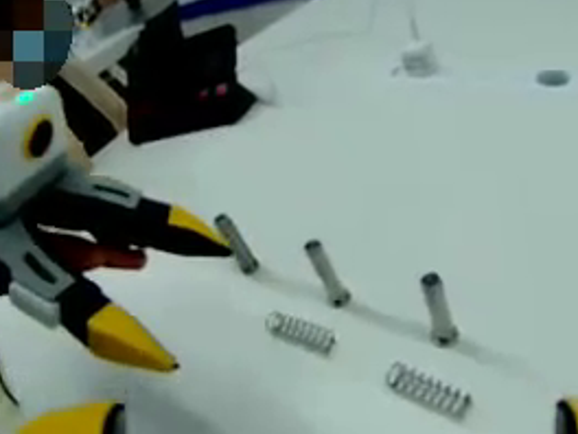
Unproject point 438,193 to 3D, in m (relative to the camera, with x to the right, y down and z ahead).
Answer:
(0.125, -0.019, 0.370)

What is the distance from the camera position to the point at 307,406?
27.1 cm

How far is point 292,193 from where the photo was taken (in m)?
0.453

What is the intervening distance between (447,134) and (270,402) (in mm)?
300

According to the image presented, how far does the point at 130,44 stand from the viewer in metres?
2.016

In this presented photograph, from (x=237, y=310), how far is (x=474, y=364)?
18.7 centimetres

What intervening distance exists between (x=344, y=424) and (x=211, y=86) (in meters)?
0.525

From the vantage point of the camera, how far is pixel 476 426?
21.8cm

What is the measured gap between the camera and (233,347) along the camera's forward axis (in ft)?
1.089

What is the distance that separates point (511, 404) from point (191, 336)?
0.243m

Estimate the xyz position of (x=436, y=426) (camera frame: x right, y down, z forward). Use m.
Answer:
(0.079, 0.118, 0.228)

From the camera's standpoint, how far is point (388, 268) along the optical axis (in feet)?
1.088

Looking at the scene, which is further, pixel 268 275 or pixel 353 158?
pixel 353 158

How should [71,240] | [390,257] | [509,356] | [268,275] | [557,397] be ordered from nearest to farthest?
1. [557,397]
2. [509,356]
3. [71,240]
4. [390,257]
5. [268,275]

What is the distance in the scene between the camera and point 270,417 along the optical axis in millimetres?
275

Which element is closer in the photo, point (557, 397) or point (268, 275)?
point (557, 397)

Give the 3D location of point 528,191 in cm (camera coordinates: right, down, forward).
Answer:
(18.9, -1.9, 32.9)

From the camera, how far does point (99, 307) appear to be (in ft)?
0.701

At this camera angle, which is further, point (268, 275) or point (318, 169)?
point (318, 169)

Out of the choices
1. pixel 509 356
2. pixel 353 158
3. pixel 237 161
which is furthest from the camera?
pixel 237 161

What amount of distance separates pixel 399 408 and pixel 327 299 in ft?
0.350

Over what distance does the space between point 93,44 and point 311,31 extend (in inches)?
70.39

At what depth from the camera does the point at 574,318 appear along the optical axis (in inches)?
9.30
